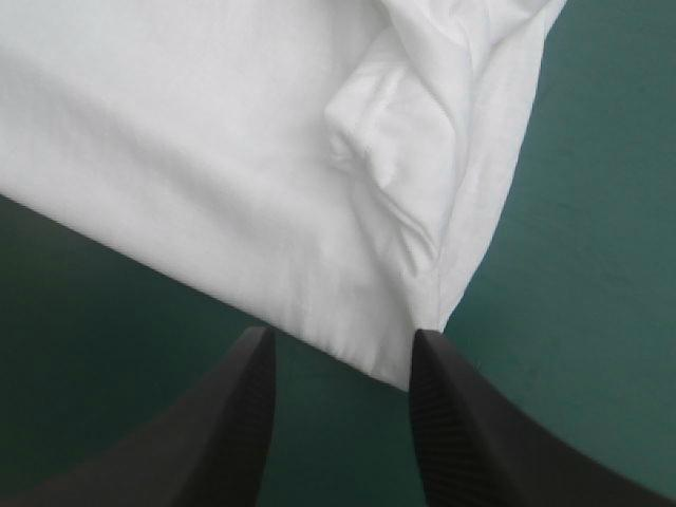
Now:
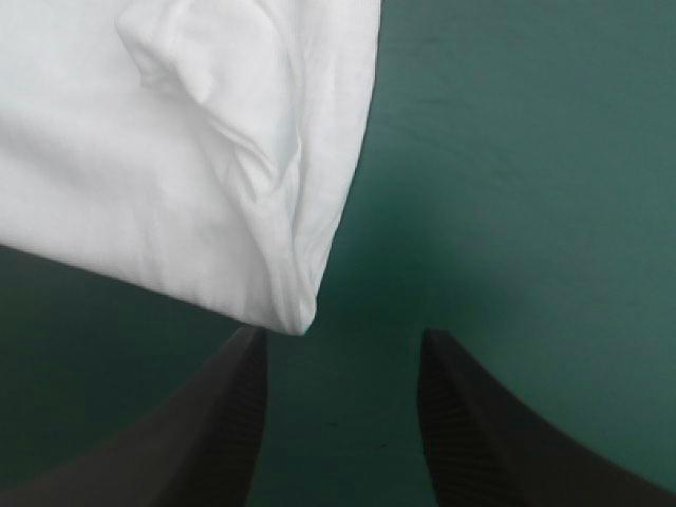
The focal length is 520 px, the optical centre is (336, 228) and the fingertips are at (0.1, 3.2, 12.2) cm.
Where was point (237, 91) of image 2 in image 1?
[416, 182]
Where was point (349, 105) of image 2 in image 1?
[489, 199]
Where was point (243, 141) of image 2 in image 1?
[414, 224]
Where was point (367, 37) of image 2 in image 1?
[513, 144]
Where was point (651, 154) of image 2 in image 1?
out of view
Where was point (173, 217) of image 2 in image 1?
[326, 274]
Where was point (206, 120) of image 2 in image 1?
[380, 201]
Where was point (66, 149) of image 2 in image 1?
[243, 202]
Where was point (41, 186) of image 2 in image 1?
[210, 228]
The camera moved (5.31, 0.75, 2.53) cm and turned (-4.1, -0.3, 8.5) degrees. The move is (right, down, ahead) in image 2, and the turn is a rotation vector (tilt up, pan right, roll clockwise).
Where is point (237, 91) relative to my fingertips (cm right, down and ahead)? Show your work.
Match in image 1: (416, 182)
Lens distortion: small
Corrected for the turn = (416, 182) rotated by (4.1, 0.3, -8.5) degrees = (409, 133)
Shift in x = 409 - 237 = 172 px
Pixels from centre = 409 - 336 = 73 px
Depth = (focal length * move right - pixels from centre * move ahead) / shift = (520 * 5.31 - 73 * 2.53) / 172 = (2761.2 - 184.69) / 172 = 2576.51 / 172 = 15.0 cm
Right of the camera = (x - centre x) * depth / focal length = (237 - 336) * 15.0 / 520 = -2.9 cm
Down from the camera = (y - centre y) * depth / focal length = (91 - 228) * 15.0 / 520 = -4.0 cm
Offset = (right, down, depth) - fingertips = (-2.9, -4.0, 15.0) - (0.1, 3.2, 12.2) = (-3.0, -7.2, 2.8) cm
Would the fingertips close on that exact spot? no
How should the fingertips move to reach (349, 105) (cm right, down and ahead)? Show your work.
Match in image 1: (489, 199)
Lens distortion: small
Corrected for the turn = (489, 199) rotated by (4.1, 0.3, -8.5) degrees = (484, 139)
Shift in x = 484 - 349 = 135 px
Pixels from centre = 484 - 336 = 148 px
Depth = (focal length * move right - pixels from centre * move ahead) / shift = (520 * 5.31 - 148 * 2.53) / 135 = (2761.2 - 374.44) / 135 = 2386.76 / 135 = 17.7 cm
Right of the camera = (x - centre x) * depth / focal length = (349 - 336) * 17.7 / 520 = 0.4 cm
Down from the camera = (y - centre y) * depth / focal length = (105 - 228) * 17.7 / 520 = -4.2 cm
Offset = (right, down, depth) - fingertips = (0.4, -4.2, 17.7) - (0.1, 3.2, 12.2) = (0.3, -7.4, 5.5) cm
Would the fingertips close on that exact spot? no
